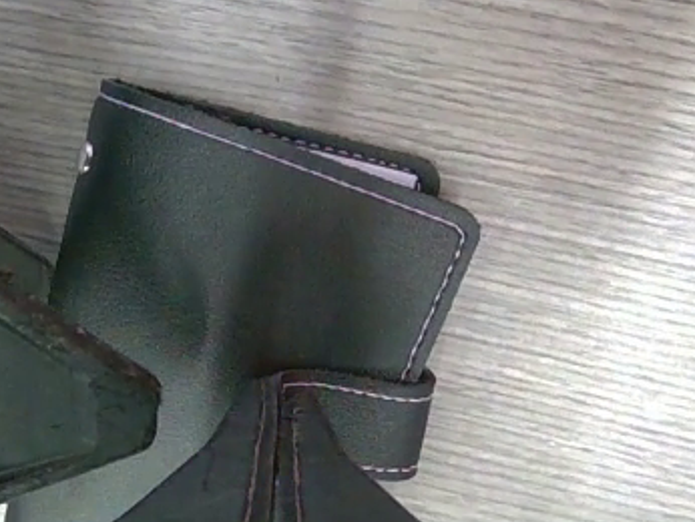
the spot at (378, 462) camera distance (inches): 6
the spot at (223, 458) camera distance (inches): 4
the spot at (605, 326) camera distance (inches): 7
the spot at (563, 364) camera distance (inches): 7
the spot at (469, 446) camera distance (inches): 7
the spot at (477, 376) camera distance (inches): 7
